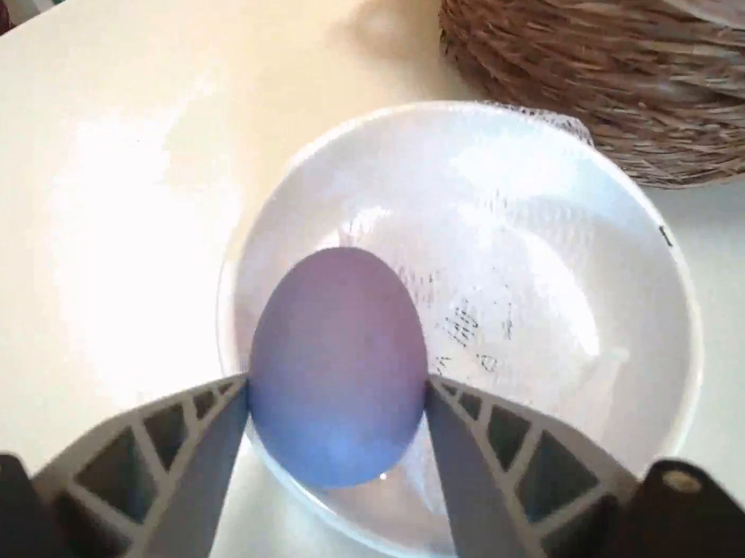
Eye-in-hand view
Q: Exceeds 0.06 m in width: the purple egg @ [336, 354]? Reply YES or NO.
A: NO
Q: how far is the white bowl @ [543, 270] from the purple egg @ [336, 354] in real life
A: 0.095 m
